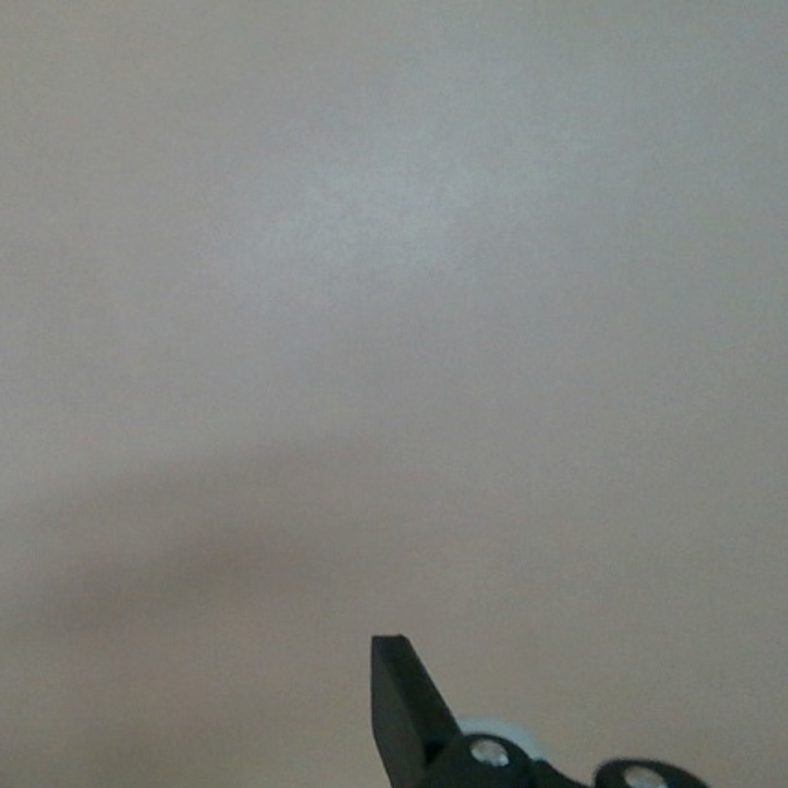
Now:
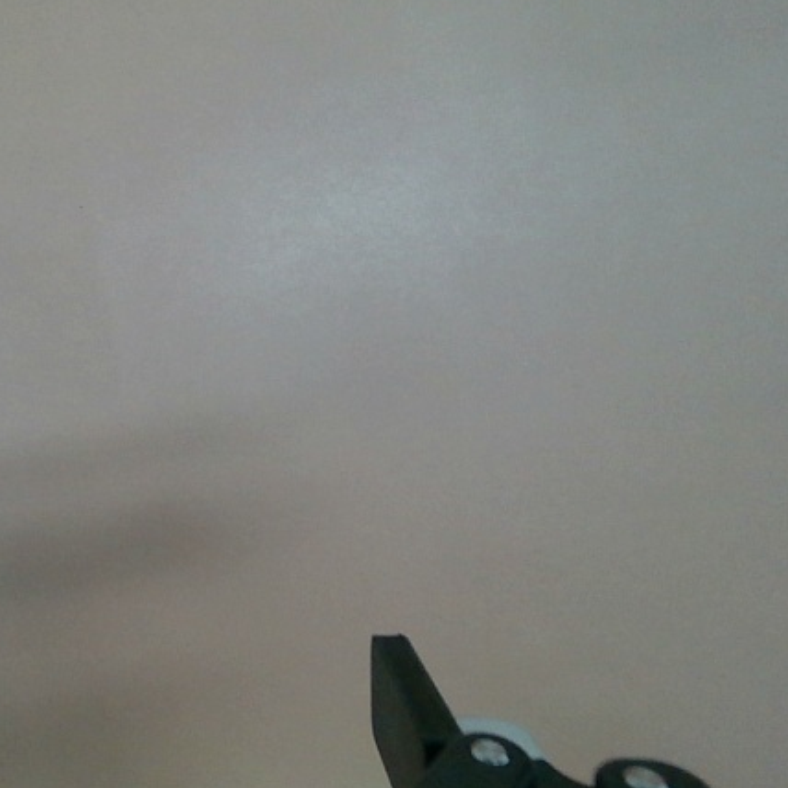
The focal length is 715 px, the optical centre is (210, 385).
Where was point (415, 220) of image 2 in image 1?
[413, 211]
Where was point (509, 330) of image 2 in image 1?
[515, 320]
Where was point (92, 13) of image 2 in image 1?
[85, 24]
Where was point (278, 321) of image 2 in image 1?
[278, 319]
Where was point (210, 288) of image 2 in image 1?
[208, 288]
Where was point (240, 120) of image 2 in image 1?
[232, 120]
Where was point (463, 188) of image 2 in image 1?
[461, 177]
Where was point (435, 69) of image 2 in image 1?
[427, 59]
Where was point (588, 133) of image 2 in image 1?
[588, 115]
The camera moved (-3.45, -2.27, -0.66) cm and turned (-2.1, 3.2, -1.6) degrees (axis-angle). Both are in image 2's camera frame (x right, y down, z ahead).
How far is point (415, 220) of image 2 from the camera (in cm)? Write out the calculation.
Same point in image 1: (413, 211)
Lens distortion: small
Without the rotation = (413, 211) rotated by (2.1, -3.2, 1.6) degrees = (377, 191)
Disparity in x = 377 - 415 = -38 px
Pixels from centre = 377 - 210 = 167 px
Depth = (focal length * move right - pixels from centre * move ahead) / disparity = (715 * (-3.45) - 167 * (-0.66)) / (-38) = (-2466.75 - (-110.22)) / (-38) = -2356.53 / (-38) = 62.0 cm
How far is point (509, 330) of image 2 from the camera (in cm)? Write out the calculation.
Same point in image 1: (515, 320)
Lens distortion: small
Without the rotation = (515, 320) rotated by (2.1, -3.2, 1.6) degrees = (472, 303)
Disparity in x = 472 - 509 = -37 px
Pixels from centre = 472 - 210 = 262 px
Depth = (focal length * move right - pixels from centre * move ahead) / disparity = (715 * (-3.45) - 262 * (-0.66)) / (-37) = (-2466.75 - (-172.92)) / (-37) = -2293.83 / (-37) = 62.0 cm
